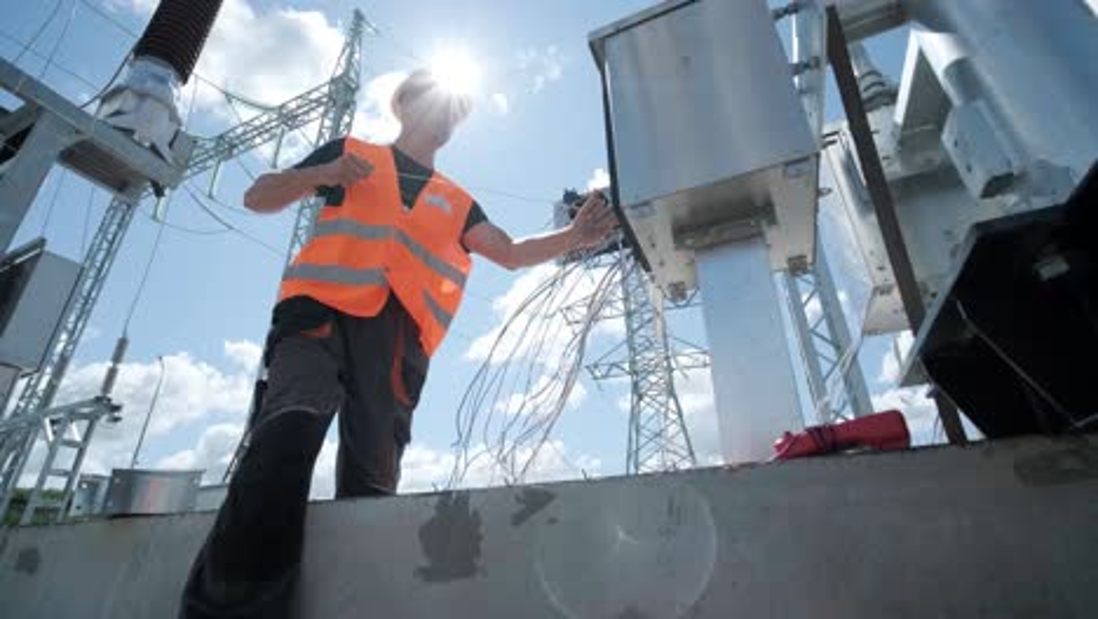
Comparing the red bag and the orange safety vest, the more distant object is the orange safety vest.
The orange safety vest is roughly 0.53 m across.
Going straight from the orange safety vest near (388,249) to the red bag near (848,437) covers 1.38 m.
